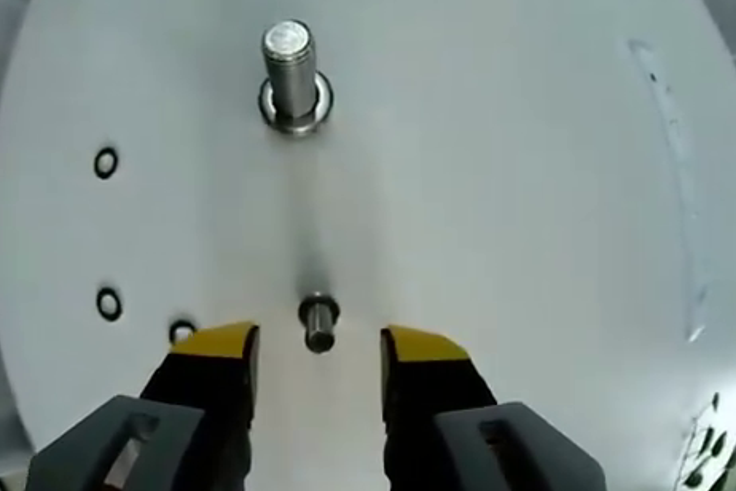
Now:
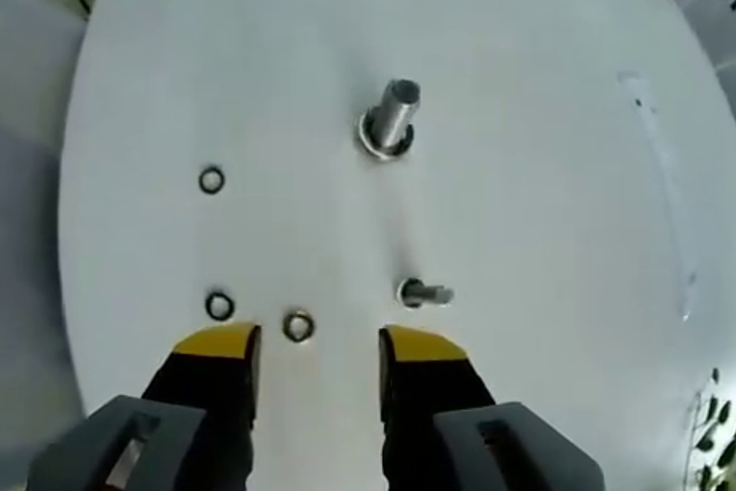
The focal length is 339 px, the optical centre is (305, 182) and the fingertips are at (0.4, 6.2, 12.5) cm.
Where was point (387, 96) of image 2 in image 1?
[266, 55]
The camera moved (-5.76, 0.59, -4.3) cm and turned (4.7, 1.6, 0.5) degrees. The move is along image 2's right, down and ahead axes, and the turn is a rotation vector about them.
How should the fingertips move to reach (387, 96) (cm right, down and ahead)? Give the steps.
Match in image 1: (266, 55)
Lens distortion: small
Without the rotation = (266, 55) rotated by (-4.7, -1.6, -0.5) degrees = (257, 86)
Disparity in x = 257 - 387 = -130 px
Pixels from centre = 257 - 305 = -48 px
Depth = (focal length * move right - pixels from centre * move ahead) / disparity = (339 * (-5.76) - (-48) * (-4.3)) / (-130) = (-1952.64 - 206.4) / (-130) = -2159.04 / (-130) = 16.6 cm
Right of the camera ≈ 4.2 cm
Down from the camera ≈ -4.4 cm
From the fingertips = (right, down, depth) - fingertips = (4.2, -4.4, 16.6) - (0.4, 6.2, 12.5) = (3.8, -10.6, 4.1) cm
Would the fingertips close on that exact spot? no
